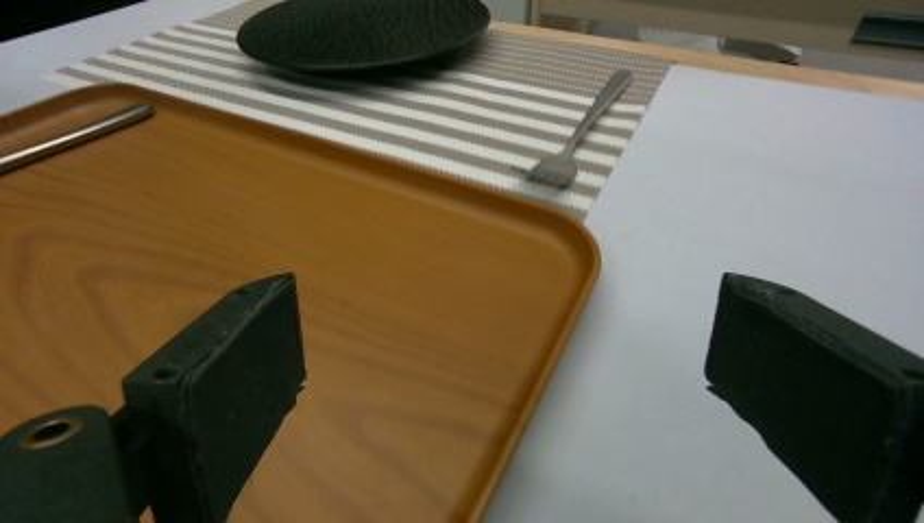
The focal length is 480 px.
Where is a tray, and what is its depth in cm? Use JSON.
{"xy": [205, 201], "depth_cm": 24.5}
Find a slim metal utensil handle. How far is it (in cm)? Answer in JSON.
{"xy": [140, 112], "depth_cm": 31.3}
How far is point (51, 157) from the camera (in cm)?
28.1
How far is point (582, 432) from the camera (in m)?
0.153
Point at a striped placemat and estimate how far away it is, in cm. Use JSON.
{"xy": [467, 116], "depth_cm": 31.1}
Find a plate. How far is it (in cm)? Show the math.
Position in the image: (306, 35)
Opposite edges: (238, 35), (478, 35)
Size in pixels = 478 - 238 = 240 px
Real size ~ 19.3 cm
Distance from the camera = focal length * real size / size in pixels = 480 * 19.3 / 240 = 38.6 cm
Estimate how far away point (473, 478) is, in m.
0.141
